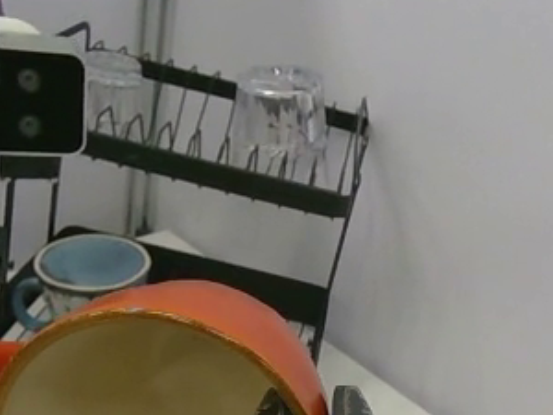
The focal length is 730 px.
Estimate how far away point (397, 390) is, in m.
0.746
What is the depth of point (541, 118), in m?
0.573
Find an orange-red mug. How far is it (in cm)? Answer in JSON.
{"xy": [137, 391], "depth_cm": 15.7}
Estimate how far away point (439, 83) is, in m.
0.623
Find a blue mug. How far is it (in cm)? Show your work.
Position in the image: (80, 268)
Endpoints: (12, 300), (139, 244)
Apparent size = sqrt((139 - 12)**2 + (300 - 244)**2) = 139 px
Real size ~ 12.0 cm
Depth = focal length * real size / apparent size = 730 * 12.0 / 139 = 63.0 cm
